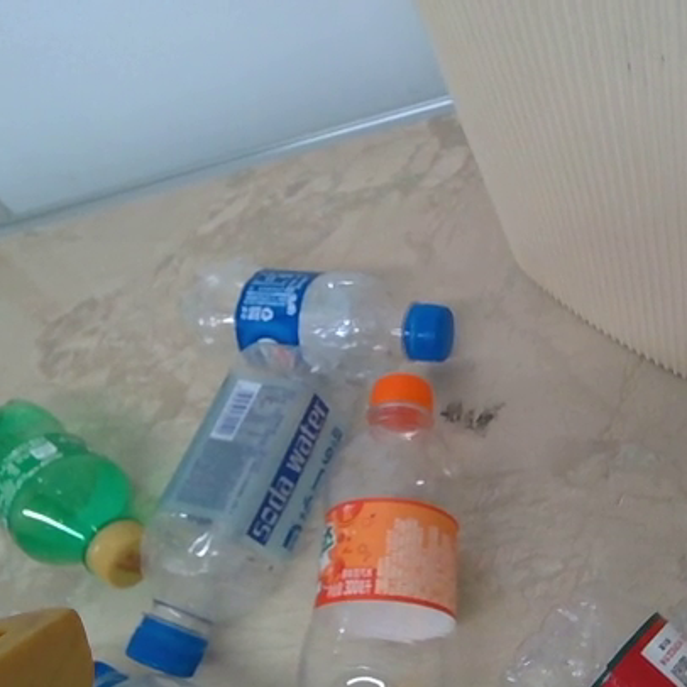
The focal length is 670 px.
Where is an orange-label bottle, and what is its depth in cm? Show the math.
Location: (388, 549)
Opposite edges: (323, 548), (456, 560)
Span in the image = sqrt((456 - 323)^2 + (560 - 548)^2) = 134 px
Physical span: about 5.3 cm
Depth = focal length * physical span / span in the image = 670 * 5.3 / 134 = 26.5 cm
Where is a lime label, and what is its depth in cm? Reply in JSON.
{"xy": [44, 449], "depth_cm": 34.8}
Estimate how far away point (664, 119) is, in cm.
19.0
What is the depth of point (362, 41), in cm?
55.7
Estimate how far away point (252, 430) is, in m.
0.314
